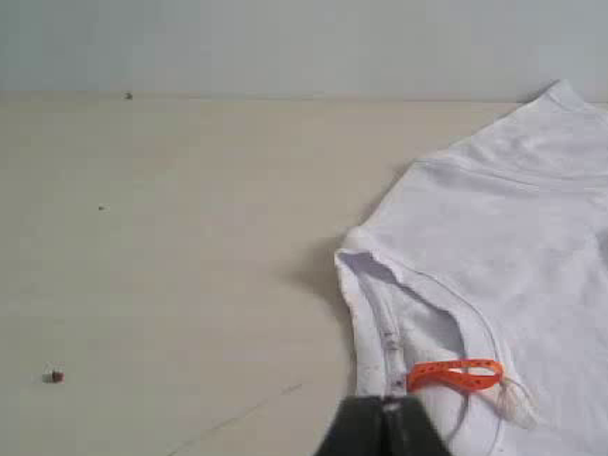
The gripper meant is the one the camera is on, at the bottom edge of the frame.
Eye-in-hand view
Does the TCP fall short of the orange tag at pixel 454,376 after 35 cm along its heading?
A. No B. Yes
A.

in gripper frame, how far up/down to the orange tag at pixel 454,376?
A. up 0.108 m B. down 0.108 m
B.

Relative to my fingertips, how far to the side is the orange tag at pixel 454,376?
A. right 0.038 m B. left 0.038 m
A.

